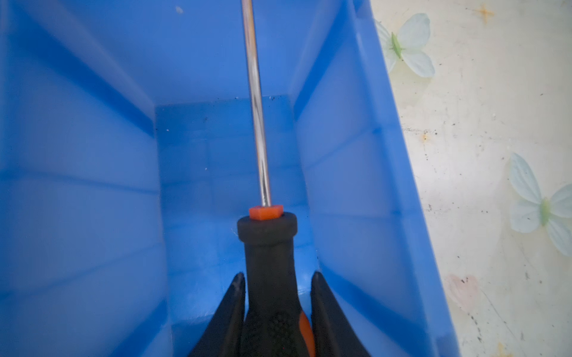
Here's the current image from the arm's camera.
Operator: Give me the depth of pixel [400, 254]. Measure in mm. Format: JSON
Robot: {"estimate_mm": 81}
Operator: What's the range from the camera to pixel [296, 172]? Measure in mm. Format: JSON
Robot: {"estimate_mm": 189}
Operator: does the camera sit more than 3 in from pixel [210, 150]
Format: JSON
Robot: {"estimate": true}
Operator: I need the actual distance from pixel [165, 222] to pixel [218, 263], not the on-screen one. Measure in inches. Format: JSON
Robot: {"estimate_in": 2.1}
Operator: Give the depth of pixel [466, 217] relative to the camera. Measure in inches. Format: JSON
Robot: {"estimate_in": 8.3}
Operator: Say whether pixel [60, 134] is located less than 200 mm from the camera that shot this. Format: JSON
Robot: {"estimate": true}
